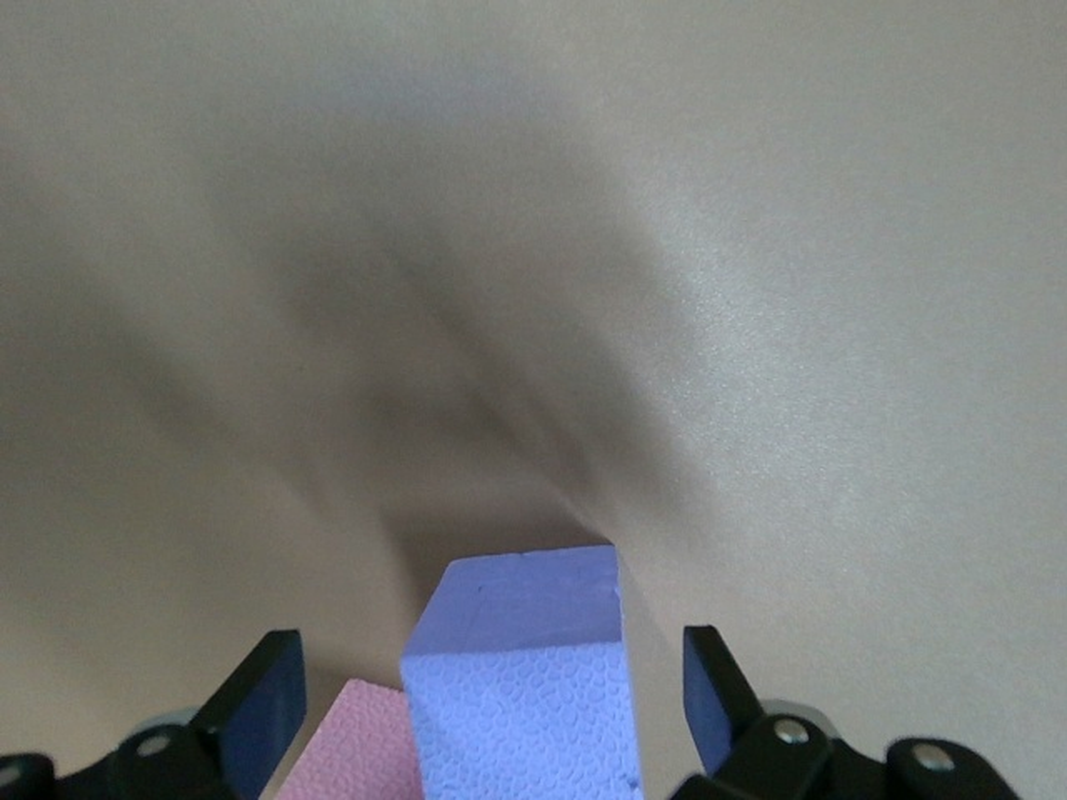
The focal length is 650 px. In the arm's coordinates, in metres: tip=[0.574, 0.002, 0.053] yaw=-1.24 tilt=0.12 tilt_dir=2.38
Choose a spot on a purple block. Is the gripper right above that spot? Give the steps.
Purple block: at (525, 669)
Going straight down, the gripper lands at: (495, 637)
Error right in the picture: about 0.009 m
Error up in the picture: about -0.004 m
Picture right, in the arm's axes = (cos(yaw), sin(yaw)) = (cos(-1.24), sin(-1.24)) = (0.325, -0.946)
Picture up, in the arm's axes = (-sin(yaw), cos(yaw)) = (0.946, 0.325)
Move = error right * picture right + error up * picture up = 0.009 * (0.325, -0.946) + (-0.004) * (0.946, 0.325) = (-0.001, -0.010) m
Target = tip + move = (0.574, 0.002) + (-0.001, -0.010) = (0.573, -0.008) m
Distance to move = sqrt((-0.001)^2 + (-0.010)^2) = 0.010 m
Lined up (within 0.02 m)? 0.010 < 0.02, so yes
